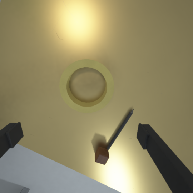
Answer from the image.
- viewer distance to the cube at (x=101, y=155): 25.1 cm
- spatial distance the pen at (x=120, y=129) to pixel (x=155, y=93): 11.0 cm
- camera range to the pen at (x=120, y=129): 25.3 cm
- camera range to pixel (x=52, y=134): 26.0 cm
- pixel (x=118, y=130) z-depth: 25.6 cm
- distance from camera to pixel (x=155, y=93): 23.6 cm
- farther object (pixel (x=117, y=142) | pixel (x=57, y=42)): pixel (x=117, y=142)
